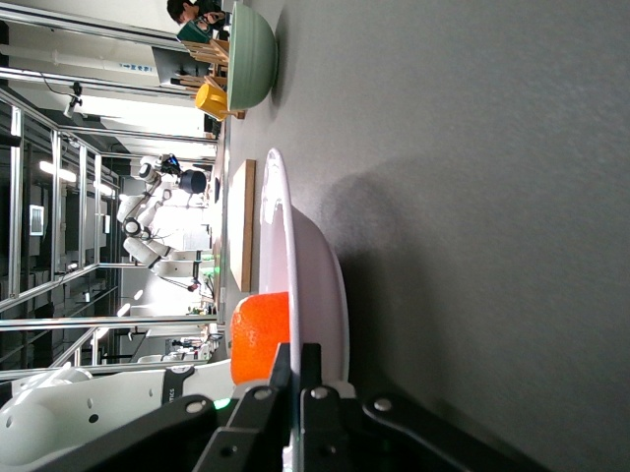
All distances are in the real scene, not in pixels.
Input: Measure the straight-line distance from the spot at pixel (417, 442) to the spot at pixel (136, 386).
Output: Just about 70 cm.
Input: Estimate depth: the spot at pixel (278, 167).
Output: Looks like 20 cm.
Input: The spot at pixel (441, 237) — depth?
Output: 14 cm.
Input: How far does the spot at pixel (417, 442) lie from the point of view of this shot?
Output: Approximately 9 cm.
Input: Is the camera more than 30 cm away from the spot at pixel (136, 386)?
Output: yes
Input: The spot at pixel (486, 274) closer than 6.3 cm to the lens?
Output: no
